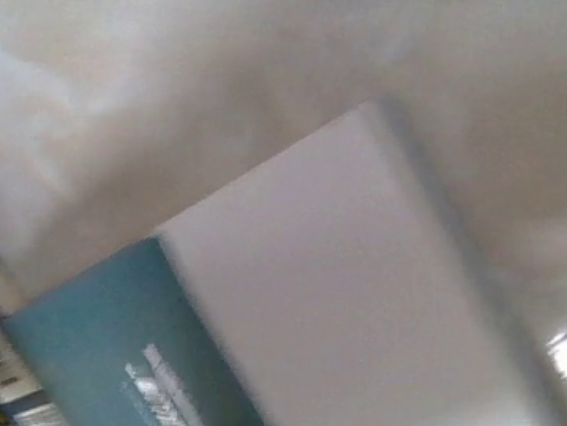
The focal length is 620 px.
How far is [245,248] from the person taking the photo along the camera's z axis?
0.148 metres

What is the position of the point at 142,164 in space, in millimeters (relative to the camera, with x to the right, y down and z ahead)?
(-35, -12, 155)

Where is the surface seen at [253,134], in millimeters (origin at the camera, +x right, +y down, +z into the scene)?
(-6, -17, 135)

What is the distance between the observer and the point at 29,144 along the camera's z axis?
173 millimetres

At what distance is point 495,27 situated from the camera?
0.338 feet

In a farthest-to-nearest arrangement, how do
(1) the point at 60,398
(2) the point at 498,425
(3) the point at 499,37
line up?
(1) the point at 60,398
(2) the point at 498,425
(3) the point at 499,37

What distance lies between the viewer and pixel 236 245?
14.9 centimetres

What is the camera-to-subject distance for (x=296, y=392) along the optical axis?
0.158 m

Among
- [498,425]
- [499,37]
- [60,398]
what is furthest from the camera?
[60,398]

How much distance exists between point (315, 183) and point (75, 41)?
2.72 inches

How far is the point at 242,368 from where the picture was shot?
6.40 inches

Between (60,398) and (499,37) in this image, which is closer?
(499,37)

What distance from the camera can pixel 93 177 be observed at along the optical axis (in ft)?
0.542

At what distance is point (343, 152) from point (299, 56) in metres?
0.021

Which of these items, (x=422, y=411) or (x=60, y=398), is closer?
(x=422, y=411)

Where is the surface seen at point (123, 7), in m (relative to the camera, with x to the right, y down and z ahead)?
(-0.035, -0.045, 0.139)

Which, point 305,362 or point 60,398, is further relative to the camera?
point 60,398

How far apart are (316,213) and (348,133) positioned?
2.0cm

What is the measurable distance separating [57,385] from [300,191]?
123mm

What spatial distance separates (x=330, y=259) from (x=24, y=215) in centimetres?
10.1

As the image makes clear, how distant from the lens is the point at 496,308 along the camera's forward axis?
0.398 feet

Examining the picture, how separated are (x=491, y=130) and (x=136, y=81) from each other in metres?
0.081

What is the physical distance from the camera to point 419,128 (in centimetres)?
11.6
